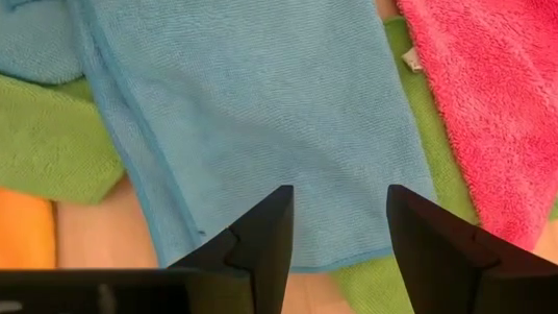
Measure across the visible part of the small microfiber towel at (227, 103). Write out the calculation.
Physical size ≈ 18.7 cm
Edges: (113, 136), (391, 56)
Apparent size = √((391 − 113)² + (136 − 56)²) = 289 px
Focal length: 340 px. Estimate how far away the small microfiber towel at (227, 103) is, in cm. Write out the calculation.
Distance from the camera = focal length × physical size / apparent size = 340 × 18.7 / 289 = 22.0 cm
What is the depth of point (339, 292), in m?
0.248
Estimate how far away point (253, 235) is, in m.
0.070
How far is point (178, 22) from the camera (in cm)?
20.7
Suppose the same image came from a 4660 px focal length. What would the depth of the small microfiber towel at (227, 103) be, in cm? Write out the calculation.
Distance from the camera = focal length × physical size / apparent size = 4660 × 18.7 / 289 = 301.5 cm
